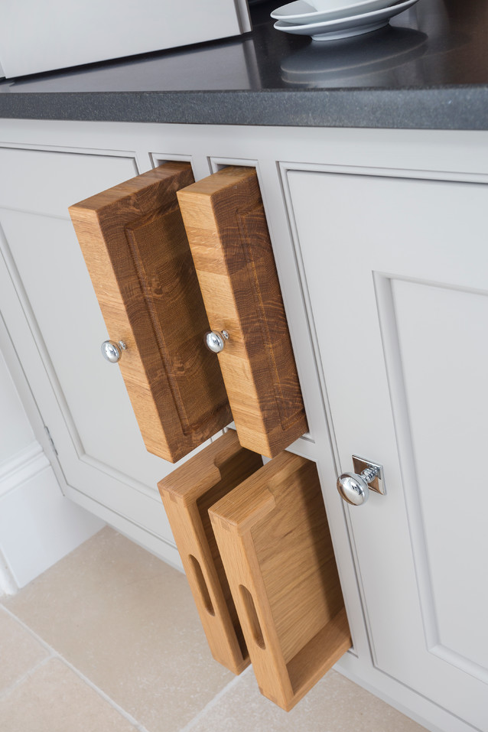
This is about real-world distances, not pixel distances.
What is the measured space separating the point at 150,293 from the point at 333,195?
0.65ft

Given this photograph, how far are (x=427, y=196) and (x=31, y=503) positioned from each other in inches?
43.5

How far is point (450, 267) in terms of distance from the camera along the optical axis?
19.7 inches

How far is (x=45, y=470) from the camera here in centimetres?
136

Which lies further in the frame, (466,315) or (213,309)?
(213,309)

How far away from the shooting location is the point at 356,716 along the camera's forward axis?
3.25 feet

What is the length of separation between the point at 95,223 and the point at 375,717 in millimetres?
791

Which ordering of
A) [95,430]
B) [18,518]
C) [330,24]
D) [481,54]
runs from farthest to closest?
[18,518] → [95,430] → [330,24] → [481,54]

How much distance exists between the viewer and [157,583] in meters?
1.31

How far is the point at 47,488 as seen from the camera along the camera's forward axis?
4.53 ft

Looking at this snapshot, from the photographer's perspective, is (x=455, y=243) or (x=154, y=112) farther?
(x=154, y=112)

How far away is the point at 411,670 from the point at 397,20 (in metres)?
0.68

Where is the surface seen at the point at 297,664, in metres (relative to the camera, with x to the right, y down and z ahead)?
(0.06, 0.33, 0.77)

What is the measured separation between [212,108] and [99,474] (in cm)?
79

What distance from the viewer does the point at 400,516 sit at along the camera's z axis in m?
0.67

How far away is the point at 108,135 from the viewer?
0.74 m

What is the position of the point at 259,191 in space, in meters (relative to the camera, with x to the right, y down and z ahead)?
(0.01, -0.15, 0.61)

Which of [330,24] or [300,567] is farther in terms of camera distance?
[300,567]

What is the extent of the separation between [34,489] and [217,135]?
3.11ft

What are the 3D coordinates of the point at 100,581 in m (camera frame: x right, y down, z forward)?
(-0.28, 0.42, 1.35)

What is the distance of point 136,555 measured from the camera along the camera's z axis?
1.40 m

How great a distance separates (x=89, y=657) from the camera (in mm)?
1195

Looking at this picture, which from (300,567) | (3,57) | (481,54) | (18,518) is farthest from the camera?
(18,518)
